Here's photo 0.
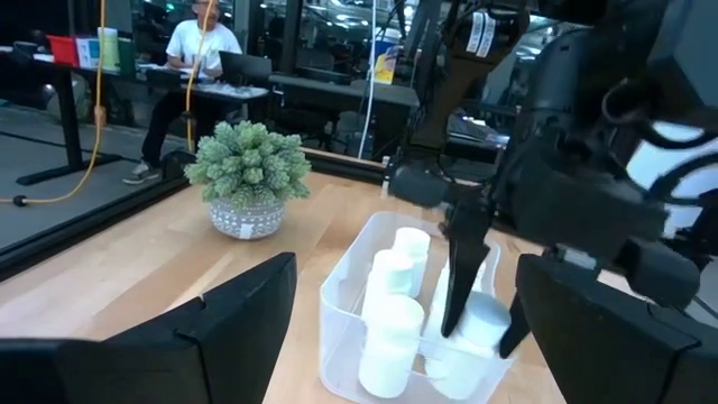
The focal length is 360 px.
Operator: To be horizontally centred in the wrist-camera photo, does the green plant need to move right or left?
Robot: right
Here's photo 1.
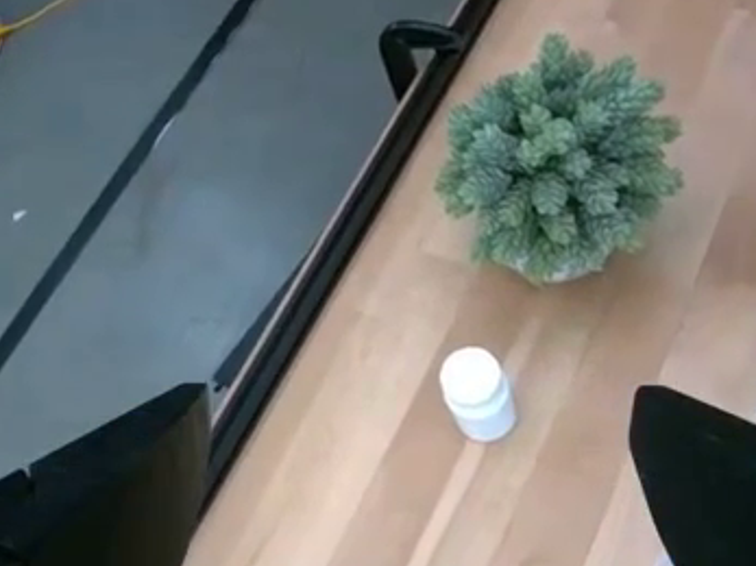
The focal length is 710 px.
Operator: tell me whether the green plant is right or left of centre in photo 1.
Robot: right
